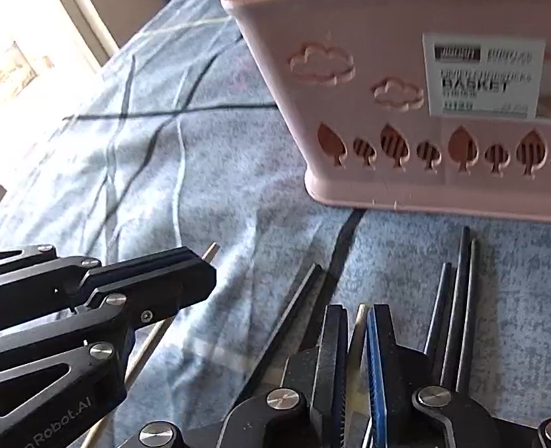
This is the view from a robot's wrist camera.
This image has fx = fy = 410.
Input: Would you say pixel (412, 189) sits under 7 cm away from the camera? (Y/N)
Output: N
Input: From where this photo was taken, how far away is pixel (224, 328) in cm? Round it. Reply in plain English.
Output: Roughly 18 cm from the viewpoint.
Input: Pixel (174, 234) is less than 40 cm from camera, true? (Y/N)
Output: Y
